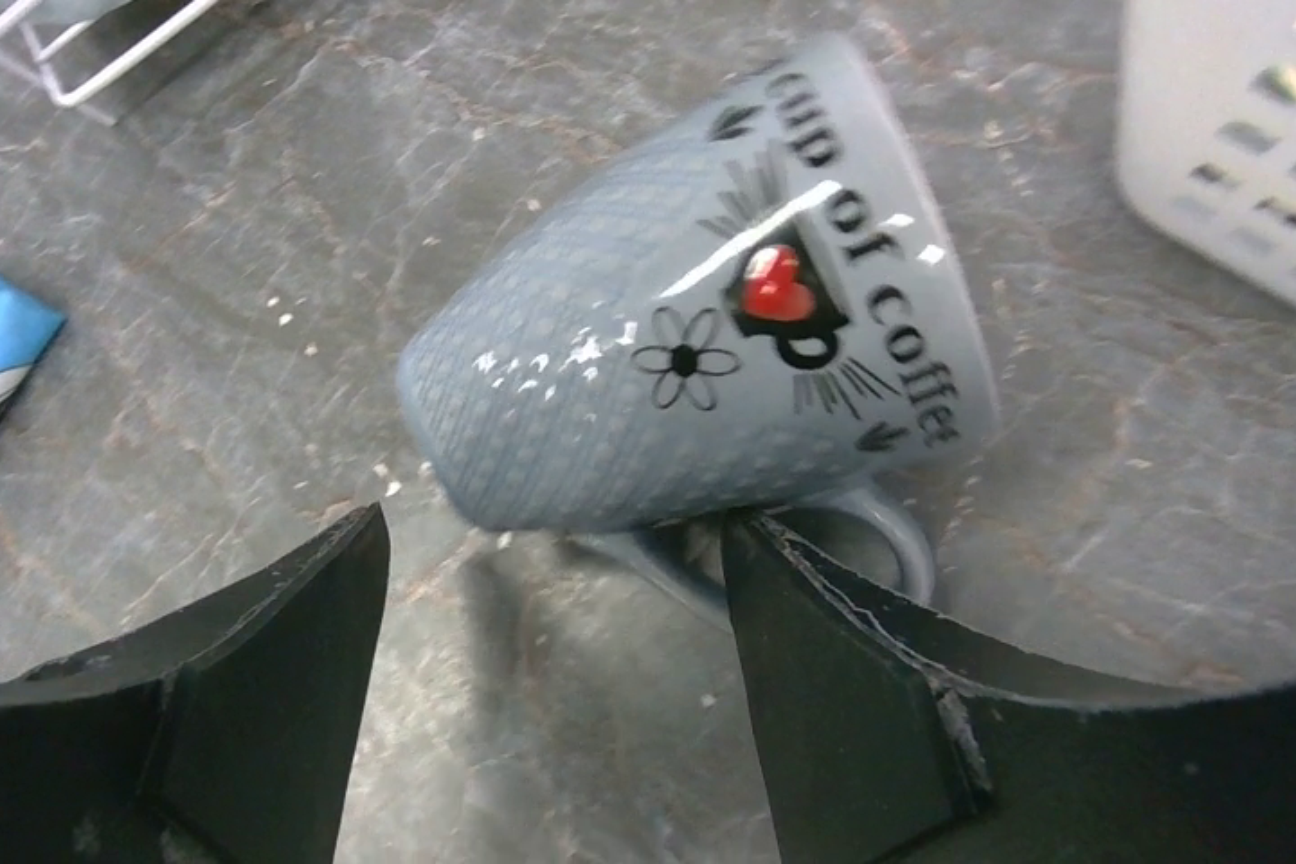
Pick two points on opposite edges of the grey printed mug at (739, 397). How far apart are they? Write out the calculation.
Real size ~ 7.8 cm
Edges: (514, 530), (959, 268)
Size in pixels = sqrt((959 - 514)**2 + (530 - 268)**2) = 516 px
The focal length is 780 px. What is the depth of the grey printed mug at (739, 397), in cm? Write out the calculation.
Depth = focal length * real size / size in pixels = 780 * 7.8 / 516 = 11.8 cm
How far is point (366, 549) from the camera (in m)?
0.130
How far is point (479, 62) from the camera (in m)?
0.219
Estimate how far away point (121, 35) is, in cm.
23.9
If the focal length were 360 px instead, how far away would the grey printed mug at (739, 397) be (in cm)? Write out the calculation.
Depth = focal length * real size / size in pixels = 360 * 7.8 / 516 = 5.4 cm
